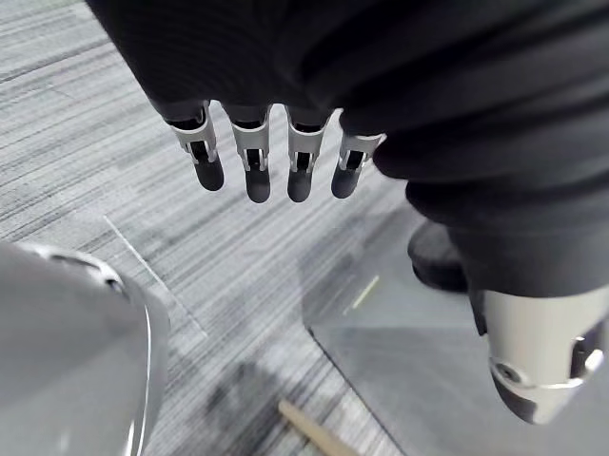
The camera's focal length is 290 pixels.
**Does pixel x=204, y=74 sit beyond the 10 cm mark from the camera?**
No

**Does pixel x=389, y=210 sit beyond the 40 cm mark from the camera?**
Yes

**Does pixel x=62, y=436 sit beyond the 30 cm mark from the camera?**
No

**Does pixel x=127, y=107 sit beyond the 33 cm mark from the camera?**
Yes

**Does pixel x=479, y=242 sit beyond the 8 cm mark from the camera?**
No

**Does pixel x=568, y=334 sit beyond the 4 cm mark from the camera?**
Yes

